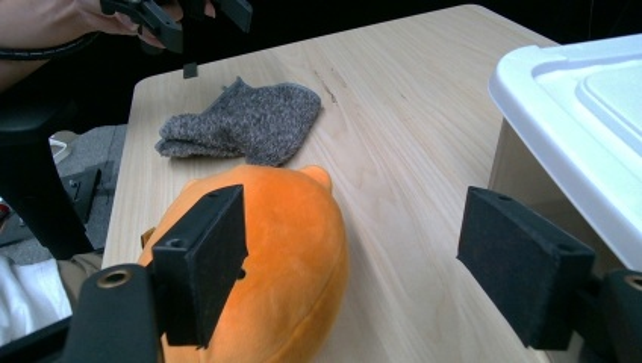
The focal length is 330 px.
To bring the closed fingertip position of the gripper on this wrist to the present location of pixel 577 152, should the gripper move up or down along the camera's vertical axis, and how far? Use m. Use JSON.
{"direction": "up", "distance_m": 0.019}

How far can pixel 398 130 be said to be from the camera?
14.42 inches

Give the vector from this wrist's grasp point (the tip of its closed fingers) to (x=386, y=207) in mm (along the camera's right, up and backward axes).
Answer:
(50, -17, -181)

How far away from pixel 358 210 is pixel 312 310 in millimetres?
143

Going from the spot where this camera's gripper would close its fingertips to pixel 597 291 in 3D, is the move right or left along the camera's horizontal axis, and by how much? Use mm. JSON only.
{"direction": "right", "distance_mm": 46}

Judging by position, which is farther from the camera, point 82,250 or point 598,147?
point 82,250

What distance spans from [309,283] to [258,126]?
0.242m

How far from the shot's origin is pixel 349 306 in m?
0.235

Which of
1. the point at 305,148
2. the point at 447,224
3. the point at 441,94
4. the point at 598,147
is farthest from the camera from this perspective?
the point at 441,94

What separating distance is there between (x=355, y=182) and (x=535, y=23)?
154.2cm

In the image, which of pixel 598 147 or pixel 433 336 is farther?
pixel 433 336

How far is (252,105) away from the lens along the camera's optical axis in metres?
0.382

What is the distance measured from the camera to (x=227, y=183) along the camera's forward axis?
0.670 ft

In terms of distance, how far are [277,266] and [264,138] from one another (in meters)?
0.192

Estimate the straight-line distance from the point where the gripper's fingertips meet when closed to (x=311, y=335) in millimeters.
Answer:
87

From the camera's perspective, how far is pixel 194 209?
83 mm

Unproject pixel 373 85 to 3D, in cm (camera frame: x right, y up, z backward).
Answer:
(6.9, 12.7, -43.6)

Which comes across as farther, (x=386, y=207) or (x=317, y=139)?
(x=317, y=139)

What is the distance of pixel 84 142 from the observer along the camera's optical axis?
157.2 centimetres

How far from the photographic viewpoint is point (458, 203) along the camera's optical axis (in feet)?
0.945

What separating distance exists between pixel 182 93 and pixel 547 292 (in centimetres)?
49.8

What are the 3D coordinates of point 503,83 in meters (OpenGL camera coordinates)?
(0.098, 0.052, -0.175)

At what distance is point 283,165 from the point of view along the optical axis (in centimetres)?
34.3

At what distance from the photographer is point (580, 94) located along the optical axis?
0.167 metres

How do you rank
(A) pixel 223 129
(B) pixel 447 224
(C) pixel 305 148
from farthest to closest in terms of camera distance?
1. (C) pixel 305 148
2. (A) pixel 223 129
3. (B) pixel 447 224

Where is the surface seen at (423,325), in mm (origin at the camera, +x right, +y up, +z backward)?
(69, -97, -220)

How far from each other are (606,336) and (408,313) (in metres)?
0.180
